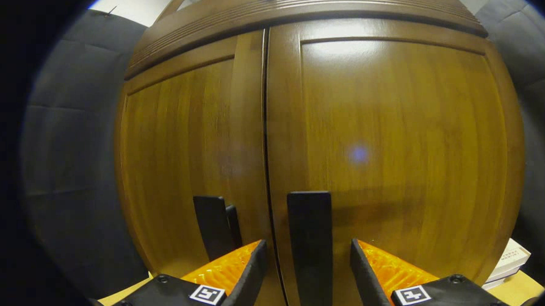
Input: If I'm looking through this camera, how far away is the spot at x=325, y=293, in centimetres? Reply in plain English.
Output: In camera coordinates, the spot at x=325, y=293 has a depth of 13.2 centimetres.
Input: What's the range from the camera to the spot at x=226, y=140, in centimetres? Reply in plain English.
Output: Measured from the camera, the spot at x=226, y=140 is 18.0 centimetres away.
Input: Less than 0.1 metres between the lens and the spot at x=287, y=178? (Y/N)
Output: N
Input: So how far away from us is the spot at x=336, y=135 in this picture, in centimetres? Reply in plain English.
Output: The spot at x=336, y=135 has a depth from the camera of 14.6 centimetres.
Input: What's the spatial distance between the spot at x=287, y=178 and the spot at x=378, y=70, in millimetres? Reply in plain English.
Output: Measured in 3D, the distance from the spot at x=287, y=178 to the spot at x=378, y=70 is 132 millimetres.
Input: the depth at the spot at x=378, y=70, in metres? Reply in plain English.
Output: From the lens, the spot at x=378, y=70 is about 0.136 metres away.
